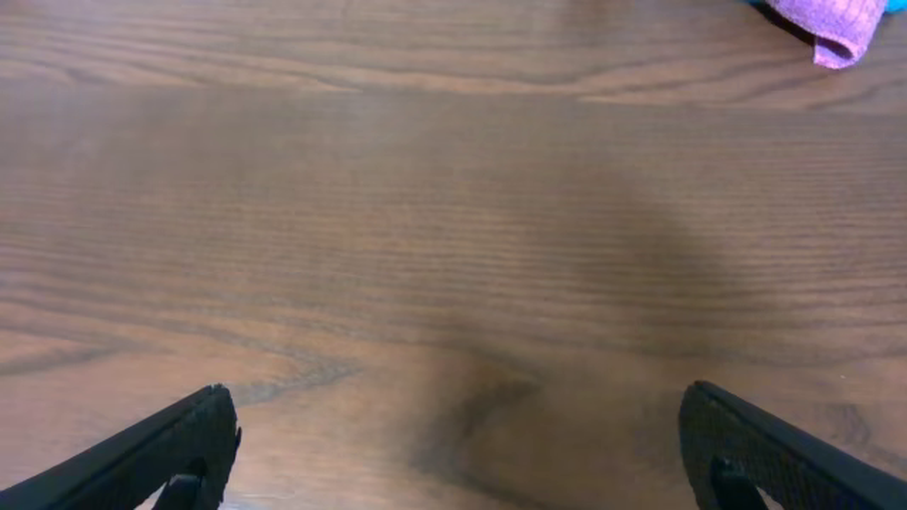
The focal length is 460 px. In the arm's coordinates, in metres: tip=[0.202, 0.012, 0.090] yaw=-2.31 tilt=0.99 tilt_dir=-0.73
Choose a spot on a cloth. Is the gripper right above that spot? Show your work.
Cloth: at (826, 21)
Where the gripper would land: (454, 480)
Gap right in the image ~ 0.241 m
Gap up in the image ~ 0.263 m
Image right, in the arm's axes = (cos(yaw), sin(yaw)) = (cos(-2.31), sin(-2.31)) = (-0.674, -0.739)
Image up, in the arm's axes = (-sin(yaw), cos(yaw)) = (0.739, -0.674)
Move = gap right * image right + gap up * image up = 0.241 * (-0.674, -0.739) + 0.263 * (0.739, -0.674) = (0.032, -0.355) m
New position = tip + move = (0.202, 0.012) + (0.032, -0.355) = (0.234, -0.343) m
Length of the move = sqrt(0.032**2 + (-0.355)**2) = 0.356 m
Lined up (within 0.02 m)? 0.356 >= 0.02, so no
